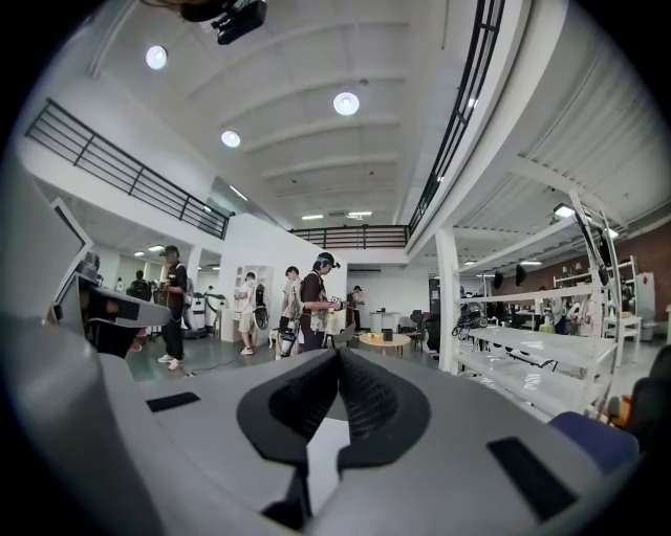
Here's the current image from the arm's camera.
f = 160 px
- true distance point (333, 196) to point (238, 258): 5.32 m.
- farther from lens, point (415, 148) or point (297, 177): Point (297, 177).
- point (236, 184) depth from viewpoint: 5.23 m.
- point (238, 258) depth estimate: 4.27 m.
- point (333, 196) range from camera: 7.45 m.
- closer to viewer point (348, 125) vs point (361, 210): Point (348, 125).
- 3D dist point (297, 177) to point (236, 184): 2.55 m.
